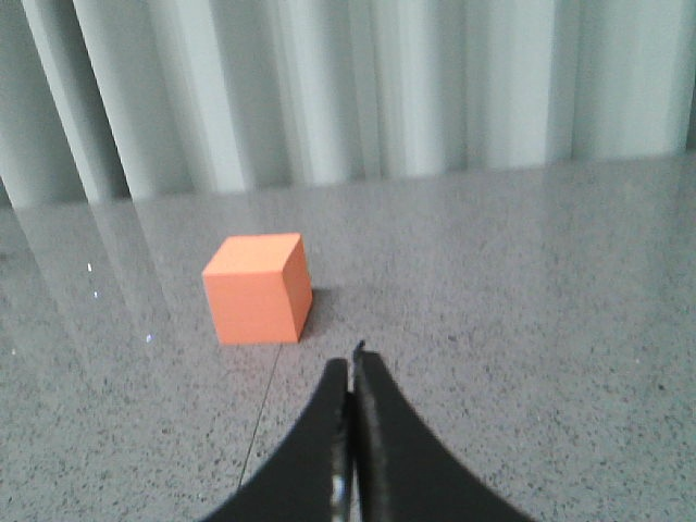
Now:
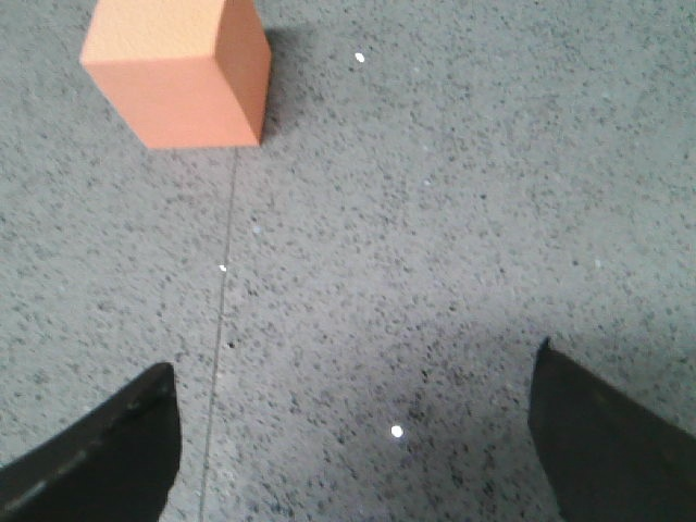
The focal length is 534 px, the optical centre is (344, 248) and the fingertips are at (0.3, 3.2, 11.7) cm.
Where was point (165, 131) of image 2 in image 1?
[238, 328]
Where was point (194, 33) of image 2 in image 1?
[272, 262]
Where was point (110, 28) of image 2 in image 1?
[222, 260]
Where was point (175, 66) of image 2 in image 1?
[258, 278]
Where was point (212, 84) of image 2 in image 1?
[277, 292]
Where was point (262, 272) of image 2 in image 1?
[289, 411]
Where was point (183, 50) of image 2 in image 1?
[264, 268]
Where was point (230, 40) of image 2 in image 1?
[291, 271]
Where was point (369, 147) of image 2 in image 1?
[373, 343]
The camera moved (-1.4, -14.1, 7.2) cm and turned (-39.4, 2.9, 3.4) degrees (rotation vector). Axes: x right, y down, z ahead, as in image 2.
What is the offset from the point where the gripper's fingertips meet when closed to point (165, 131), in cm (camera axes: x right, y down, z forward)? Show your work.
Match in image 1: (238, 328)
Lens distortion: small
Corrected for the turn = (238, 328) rotated by (39.4, -2.9, -3.4) degrees = (184, -64)
Disparity in y = -64 - 131 = -195 px
Pixels from centre = -64 - 248 = -312 px
Depth = (focal length * move down - pixels from centre * move ahead) / disparity = (534 * (-14.1) - (-312) * 7.2) / (-195) = (-7529.4 - (-2246.4)) / (-195) = -5283 / (-195) = 27.1 cm
Right of the camera = (x - centre x) * depth / focal length = (165 - 344) * 27.1 / 534 = -9.1 cm
Down from the camera = (y - centre y) * depth / focal length = (131 - 248) * 27.1 / 534 = -5.9 cm
From the fingertips = (right, down, depth) - fingertips = (-9.1, -5.9, 27.1) - (0.3, 3.2, 11.7) = (-9.4, -9.1, 15.4) cm
Is that point where the fingertips would close? no
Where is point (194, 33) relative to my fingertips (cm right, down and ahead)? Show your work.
Match in image 1: (272, 262)
Lens distortion: small
Corrected for the turn = (272, 262) rotated by (39.4, -2.9, -3.4) degrees = (208, -162)
Disparity in y = -162 - 33 = -195 px
Pixels from centre = -162 - 248 = -410 px
Depth = (focal length * move down - pixels from centre * move ahead) / disparity = (534 * (-14.1) - (-410) * 7.2) / (-195) = (-7529.4 - (-2952)) / (-195) = -4577.4 / (-195) = 23.5 cm
Right of the camera = (x - centre x) * depth / focal length = (194 - 344) * 23.5 / 534 = -6.6 cm
Down from the camera = (y - centre y) * depth / focal length = (33 - 248) * 23.5 / 534 = -9.5 cm
From the fingertips = (right, down, depth) - fingertips = (-6.6, -9.5, 23.5) - (0.3, 3.2, 11.7) = (-6.9, -12.7, 11.8) cm
Is that point where the fingertips would close? no
